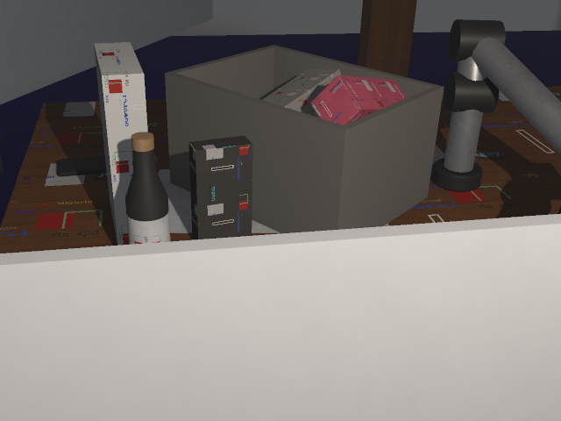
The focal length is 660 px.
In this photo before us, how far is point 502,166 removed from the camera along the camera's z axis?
142.6 centimetres

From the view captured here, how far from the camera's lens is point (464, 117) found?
125.6cm

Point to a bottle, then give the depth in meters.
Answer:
[146, 196], 0.917 meters

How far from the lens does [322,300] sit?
2.216 ft

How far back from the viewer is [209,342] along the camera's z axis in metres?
0.67

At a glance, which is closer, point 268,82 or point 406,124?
point 406,124

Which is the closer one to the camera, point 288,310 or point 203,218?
point 288,310

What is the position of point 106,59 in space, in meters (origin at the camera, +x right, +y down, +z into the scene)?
(-0.265, -0.231, 1.013)

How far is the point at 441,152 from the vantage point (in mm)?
1485

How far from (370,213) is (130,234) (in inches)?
15.94

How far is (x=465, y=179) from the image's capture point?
4.233ft

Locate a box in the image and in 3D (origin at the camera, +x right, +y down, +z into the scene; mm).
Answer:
(221, 188), at (-93, -35, 1039)

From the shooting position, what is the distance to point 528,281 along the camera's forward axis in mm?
718

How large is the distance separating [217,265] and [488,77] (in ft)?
2.53

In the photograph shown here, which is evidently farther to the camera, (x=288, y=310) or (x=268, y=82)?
(x=268, y=82)

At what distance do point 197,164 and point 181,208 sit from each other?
222 millimetres

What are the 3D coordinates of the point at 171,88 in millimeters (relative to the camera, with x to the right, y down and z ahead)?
(-197, -221, 1200)

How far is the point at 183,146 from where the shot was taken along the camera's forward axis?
123.4cm

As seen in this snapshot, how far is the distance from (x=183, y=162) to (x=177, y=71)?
16.9cm
